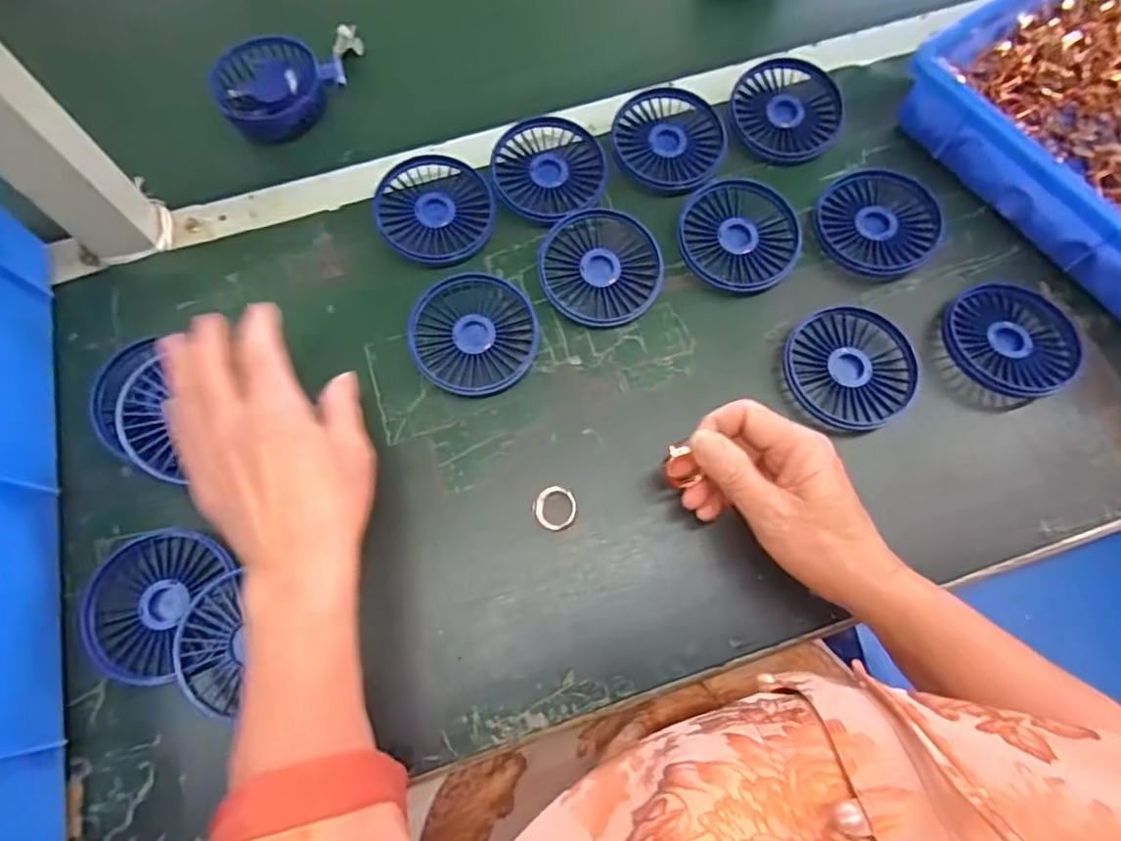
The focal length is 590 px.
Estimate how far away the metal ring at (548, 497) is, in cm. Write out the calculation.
Edge pixels: (555, 485), (555, 532)
True span ≈ 3.0 cm
Span in the image = 532 − 485 = 47 px
Depth = focal length × true span ÷ span in the image = 590 × 3.0 ÷ 47 = 37.7 cm
